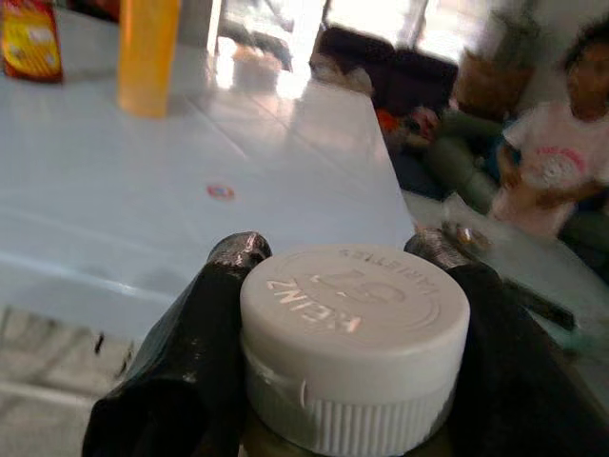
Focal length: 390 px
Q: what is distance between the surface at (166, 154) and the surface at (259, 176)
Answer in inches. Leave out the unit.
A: 3.4
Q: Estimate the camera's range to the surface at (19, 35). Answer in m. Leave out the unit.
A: 0.376
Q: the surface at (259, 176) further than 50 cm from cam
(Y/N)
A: N.
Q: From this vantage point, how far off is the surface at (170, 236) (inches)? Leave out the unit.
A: 9.6
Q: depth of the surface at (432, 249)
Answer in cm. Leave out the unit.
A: 8.5
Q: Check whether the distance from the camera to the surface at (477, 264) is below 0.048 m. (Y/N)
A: N.
